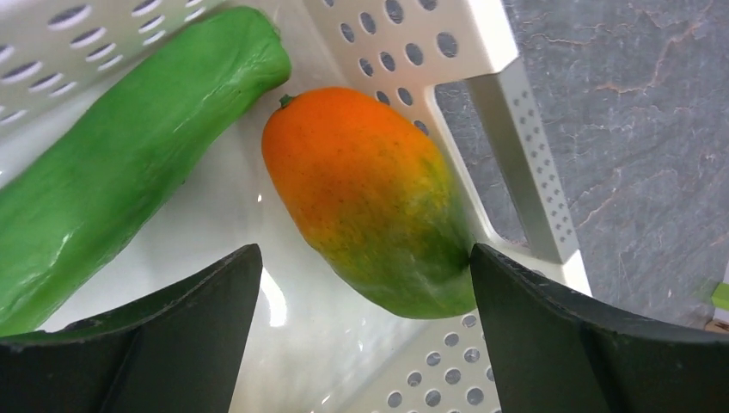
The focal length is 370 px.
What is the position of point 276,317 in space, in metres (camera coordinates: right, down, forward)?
(-0.044, 0.052, 0.175)

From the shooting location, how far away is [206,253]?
0.153 meters

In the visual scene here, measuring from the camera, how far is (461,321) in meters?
0.213

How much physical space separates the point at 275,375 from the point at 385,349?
0.210ft

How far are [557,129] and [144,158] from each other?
0.796 feet

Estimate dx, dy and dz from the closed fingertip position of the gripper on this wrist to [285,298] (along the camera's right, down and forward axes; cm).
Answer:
(-3.8, 2.5, 2.6)

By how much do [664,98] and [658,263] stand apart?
0.165 m

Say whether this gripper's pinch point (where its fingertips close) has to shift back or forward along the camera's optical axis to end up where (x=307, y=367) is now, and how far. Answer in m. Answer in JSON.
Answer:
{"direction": "forward", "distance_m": 0.041}

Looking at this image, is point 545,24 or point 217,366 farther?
point 545,24

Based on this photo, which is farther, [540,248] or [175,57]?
[540,248]

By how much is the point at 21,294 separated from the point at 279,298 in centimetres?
9.0

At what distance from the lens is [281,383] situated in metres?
0.184

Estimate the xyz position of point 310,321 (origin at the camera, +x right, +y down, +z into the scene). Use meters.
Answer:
(-0.030, 0.057, 0.185)

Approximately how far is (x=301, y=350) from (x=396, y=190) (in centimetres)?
11.0

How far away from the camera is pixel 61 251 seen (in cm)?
11.0

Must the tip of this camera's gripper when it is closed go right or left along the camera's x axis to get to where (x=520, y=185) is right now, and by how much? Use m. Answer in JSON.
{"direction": "right", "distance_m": 0.054}

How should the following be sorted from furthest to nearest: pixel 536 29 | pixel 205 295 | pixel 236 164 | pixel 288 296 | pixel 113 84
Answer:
pixel 536 29, pixel 288 296, pixel 236 164, pixel 113 84, pixel 205 295

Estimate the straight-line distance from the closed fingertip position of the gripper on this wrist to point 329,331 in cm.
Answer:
6.5

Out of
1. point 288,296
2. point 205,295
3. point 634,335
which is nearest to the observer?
point 634,335

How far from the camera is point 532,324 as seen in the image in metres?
0.093

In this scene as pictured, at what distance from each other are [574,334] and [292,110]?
0.105 meters

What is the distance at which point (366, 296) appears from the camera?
14.1cm

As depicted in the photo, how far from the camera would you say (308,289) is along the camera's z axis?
181mm

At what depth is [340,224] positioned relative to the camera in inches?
4.93

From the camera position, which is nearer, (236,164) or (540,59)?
(236,164)

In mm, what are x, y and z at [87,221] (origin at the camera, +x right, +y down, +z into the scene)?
(-86, 4, 112)

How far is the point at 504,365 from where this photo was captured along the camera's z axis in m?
0.113
